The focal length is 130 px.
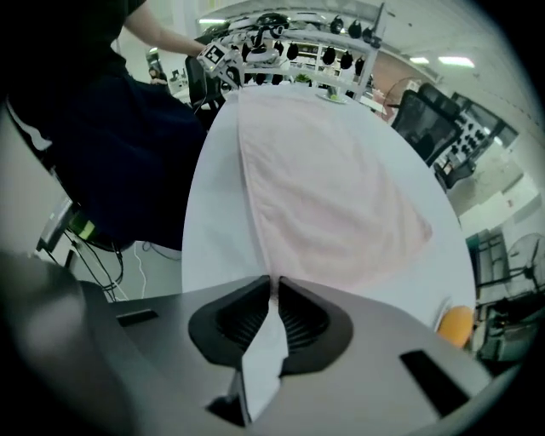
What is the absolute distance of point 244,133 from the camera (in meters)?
0.259

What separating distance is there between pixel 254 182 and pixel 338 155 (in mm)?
179

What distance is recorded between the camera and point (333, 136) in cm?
26.2

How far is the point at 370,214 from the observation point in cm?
17.0

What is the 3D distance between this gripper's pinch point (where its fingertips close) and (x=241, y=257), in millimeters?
49

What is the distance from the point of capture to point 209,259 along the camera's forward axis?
5.65 inches

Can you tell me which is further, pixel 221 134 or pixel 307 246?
pixel 221 134

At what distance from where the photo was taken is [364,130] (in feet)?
0.988

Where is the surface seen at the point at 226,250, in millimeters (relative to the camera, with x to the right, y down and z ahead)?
(-58, 44, 149)

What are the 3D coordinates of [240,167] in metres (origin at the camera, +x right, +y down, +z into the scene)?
(-0.057, -0.082, 0.210)

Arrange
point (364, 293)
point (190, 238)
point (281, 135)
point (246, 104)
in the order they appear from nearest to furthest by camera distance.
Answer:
point (364, 293), point (190, 238), point (281, 135), point (246, 104)

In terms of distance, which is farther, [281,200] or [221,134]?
[221,134]

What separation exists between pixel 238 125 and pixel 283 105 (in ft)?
0.649

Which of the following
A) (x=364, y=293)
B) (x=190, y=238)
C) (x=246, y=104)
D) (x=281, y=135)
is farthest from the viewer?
(x=246, y=104)

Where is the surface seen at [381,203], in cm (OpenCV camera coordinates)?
(18.1, -1.8, 17.8)

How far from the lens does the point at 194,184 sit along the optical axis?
0.643 feet

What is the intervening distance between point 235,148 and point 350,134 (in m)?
0.292

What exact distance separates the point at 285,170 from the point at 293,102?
36.7 cm

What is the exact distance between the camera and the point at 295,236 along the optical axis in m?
0.156

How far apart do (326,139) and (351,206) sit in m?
0.178

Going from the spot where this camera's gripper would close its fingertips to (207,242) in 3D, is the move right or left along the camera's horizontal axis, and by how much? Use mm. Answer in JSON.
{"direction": "left", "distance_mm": 78}

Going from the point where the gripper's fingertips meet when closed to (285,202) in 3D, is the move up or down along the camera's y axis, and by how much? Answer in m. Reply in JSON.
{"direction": "up", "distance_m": 0.071}

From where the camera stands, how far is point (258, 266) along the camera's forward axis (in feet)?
0.459

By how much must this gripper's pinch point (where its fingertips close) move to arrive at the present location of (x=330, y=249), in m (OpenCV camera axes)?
(0.077, -0.011, 0.040)

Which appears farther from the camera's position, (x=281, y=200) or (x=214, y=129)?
(x=214, y=129)

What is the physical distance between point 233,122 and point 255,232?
1.014 feet

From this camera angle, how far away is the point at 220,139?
0.253m
